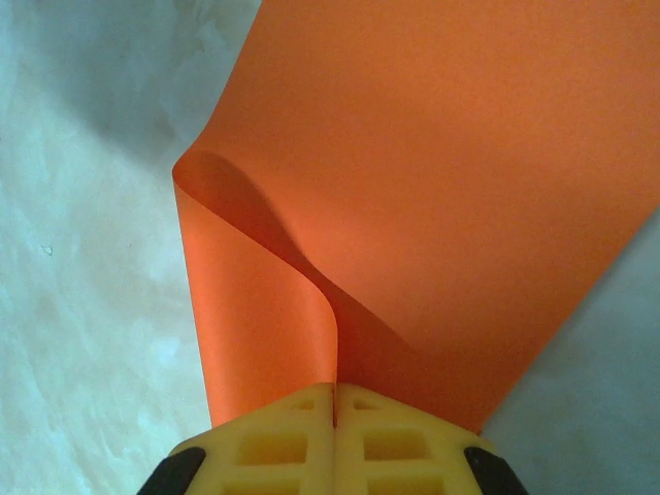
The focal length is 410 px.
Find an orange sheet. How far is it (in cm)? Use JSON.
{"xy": [414, 177], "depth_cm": 8.5}
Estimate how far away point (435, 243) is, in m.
0.08
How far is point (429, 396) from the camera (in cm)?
8.4
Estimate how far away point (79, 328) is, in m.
0.14
